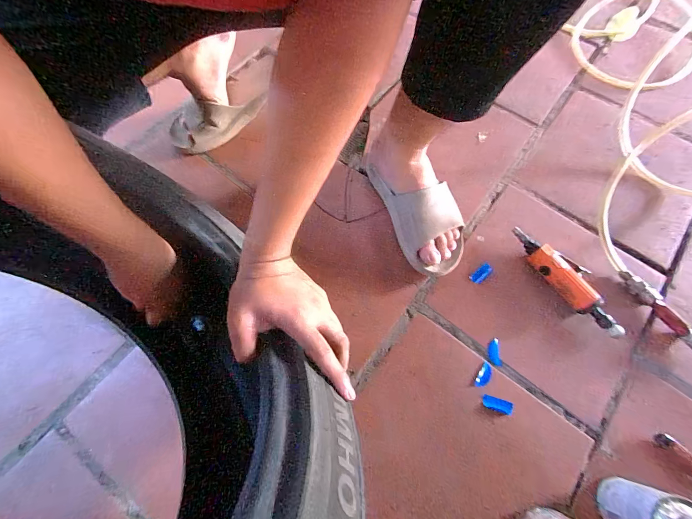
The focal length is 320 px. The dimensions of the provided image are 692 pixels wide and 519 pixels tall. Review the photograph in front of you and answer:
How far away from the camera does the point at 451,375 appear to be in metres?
0.483

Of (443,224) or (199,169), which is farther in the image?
(199,169)

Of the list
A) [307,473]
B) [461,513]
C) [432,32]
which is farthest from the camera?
[461,513]

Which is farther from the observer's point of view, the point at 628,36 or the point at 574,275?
the point at 628,36

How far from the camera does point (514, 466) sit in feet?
1.432

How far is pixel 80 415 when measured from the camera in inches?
18.03

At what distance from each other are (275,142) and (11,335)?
0.558 meters

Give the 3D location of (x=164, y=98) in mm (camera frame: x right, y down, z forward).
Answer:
(-336, -298, 591)

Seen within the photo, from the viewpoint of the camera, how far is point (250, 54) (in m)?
0.738

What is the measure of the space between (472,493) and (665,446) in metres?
0.270

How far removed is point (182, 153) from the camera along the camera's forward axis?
0.620 m

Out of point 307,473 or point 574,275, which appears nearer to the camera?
point 307,473

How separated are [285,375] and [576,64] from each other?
3.048ft

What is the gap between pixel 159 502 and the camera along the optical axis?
41.9 cm

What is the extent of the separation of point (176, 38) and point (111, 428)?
21.55 inches

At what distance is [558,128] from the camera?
0.742 metres

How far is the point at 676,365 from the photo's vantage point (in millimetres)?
507

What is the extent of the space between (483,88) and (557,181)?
1.500 feet

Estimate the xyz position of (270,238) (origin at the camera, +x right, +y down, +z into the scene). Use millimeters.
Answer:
(-74, -21, 316)

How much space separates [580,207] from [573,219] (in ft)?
0.235

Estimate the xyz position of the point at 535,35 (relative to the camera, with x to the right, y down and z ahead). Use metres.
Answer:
(0.180, -0.212, 0.303)

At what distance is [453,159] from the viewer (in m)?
0.646

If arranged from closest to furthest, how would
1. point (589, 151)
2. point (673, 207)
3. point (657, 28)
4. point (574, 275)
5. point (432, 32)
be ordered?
point (432, 32), point (574, 275), point (673, 207), point (589, 151), point (657, 28)
